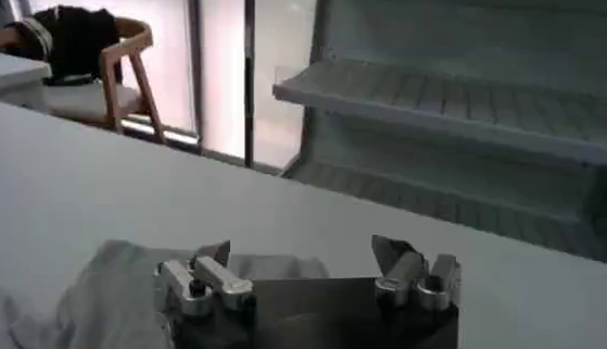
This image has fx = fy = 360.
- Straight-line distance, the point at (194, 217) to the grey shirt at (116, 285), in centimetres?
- It comes to 9.1 cm.
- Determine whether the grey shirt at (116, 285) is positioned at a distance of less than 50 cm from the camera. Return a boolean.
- True
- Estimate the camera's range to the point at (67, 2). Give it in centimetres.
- Depth: 188.8 cm.
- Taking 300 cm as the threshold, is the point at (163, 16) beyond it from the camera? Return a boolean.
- False
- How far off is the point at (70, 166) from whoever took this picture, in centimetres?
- Close to 38.5 cm.
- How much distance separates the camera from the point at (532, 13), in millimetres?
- Roughly 971 mm.
